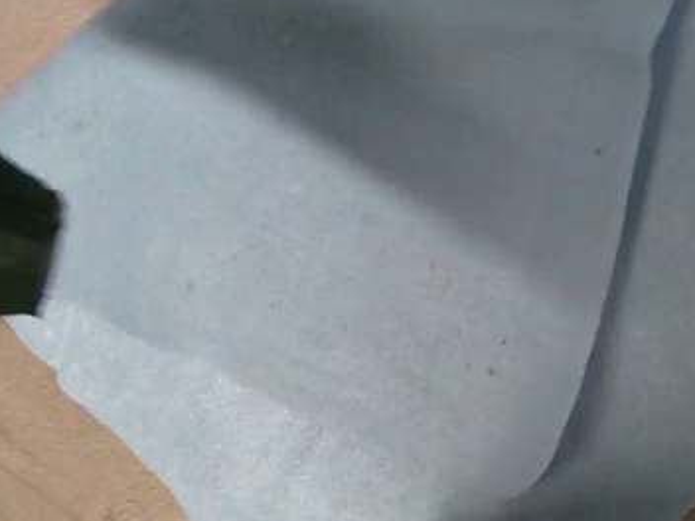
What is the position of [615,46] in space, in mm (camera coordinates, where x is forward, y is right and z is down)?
(72, 25, -20)

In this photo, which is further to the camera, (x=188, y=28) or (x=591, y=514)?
(x=188, y=28)

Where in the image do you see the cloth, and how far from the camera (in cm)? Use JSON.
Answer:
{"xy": [419, 214], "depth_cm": 8.8}

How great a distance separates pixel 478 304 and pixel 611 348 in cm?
1.6

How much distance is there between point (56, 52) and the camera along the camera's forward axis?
120 millimetres

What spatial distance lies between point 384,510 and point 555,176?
0.050 metres

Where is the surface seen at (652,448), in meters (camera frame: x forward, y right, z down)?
(0.077, 0.032, 0.020)

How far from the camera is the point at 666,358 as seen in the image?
7.4 centimetres

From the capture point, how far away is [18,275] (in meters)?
0.070

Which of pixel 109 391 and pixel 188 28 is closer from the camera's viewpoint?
pixel 188 28

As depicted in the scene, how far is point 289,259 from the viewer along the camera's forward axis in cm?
10.1

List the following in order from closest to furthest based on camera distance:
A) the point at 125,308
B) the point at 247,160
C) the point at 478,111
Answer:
the point at 478,111 < the point at 247,160 < the point at 125,308

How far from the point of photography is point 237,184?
4.09 inches

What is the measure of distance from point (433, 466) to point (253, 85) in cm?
5.2

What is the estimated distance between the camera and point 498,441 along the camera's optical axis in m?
0.088

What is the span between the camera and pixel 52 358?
13.8 cm

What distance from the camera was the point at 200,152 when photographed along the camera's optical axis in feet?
0.351
